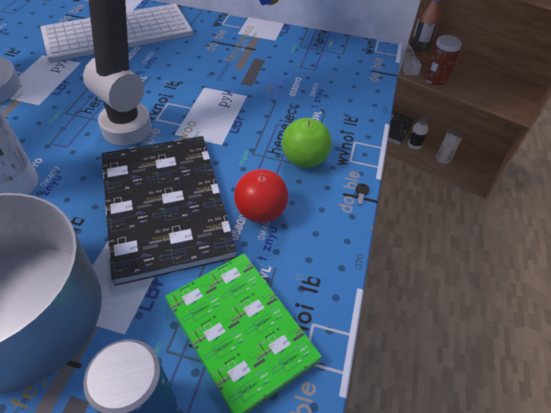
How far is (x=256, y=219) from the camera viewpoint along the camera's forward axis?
61.9 cm

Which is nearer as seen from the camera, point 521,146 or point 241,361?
point 241,361

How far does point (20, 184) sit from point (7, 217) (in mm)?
118

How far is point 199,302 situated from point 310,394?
0.171 metres

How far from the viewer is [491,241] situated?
54.93 inches

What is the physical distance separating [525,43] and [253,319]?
1.304 m

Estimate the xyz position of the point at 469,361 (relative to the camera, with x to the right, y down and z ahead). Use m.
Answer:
(0.507, 0.406, 1.146)

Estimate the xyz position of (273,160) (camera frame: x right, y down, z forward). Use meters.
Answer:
(-0.003, -0.077, 0.735)

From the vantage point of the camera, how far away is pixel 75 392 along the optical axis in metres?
0.492

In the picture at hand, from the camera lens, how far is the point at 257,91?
85.4 cm

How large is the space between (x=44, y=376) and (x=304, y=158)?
1.468 feet

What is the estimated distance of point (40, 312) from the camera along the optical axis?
16.90 inches

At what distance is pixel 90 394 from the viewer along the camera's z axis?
1.235ft

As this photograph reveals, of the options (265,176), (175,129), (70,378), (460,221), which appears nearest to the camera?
(70,378)

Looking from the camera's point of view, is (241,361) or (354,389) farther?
(354,389)

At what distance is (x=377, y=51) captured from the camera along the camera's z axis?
96.1 cm

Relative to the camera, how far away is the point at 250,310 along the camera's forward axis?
0.543 metres
